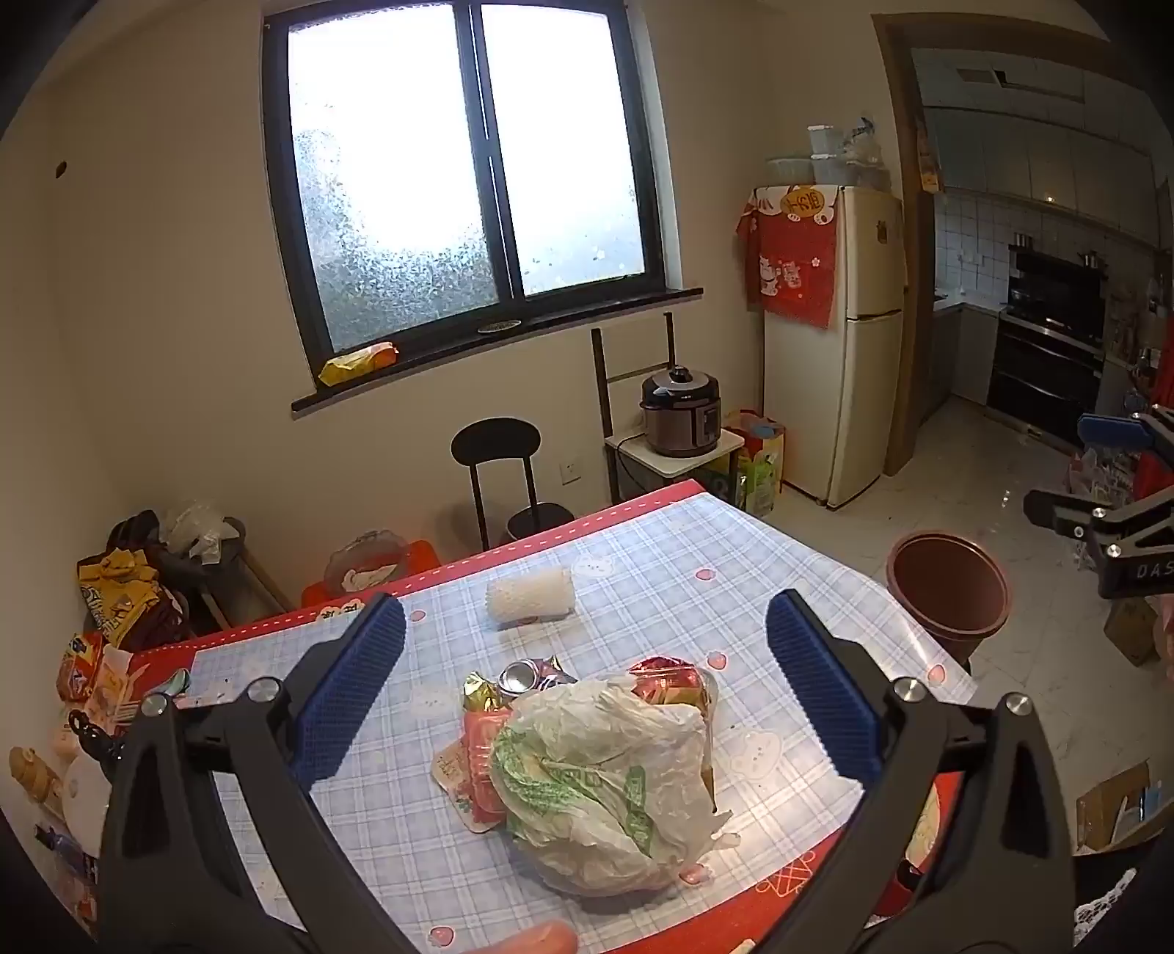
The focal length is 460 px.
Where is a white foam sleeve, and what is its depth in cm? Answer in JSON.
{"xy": [530, 596], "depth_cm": 60.4}
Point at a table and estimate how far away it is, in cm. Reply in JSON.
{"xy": [734, 542], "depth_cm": 70.1}
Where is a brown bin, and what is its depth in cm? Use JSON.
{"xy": [949, 591], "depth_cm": 64.2}
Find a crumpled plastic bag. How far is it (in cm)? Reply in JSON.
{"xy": [609, 778], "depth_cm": 28.5}
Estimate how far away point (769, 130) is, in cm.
156.9
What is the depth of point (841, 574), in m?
0.555
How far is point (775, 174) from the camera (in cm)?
142.8
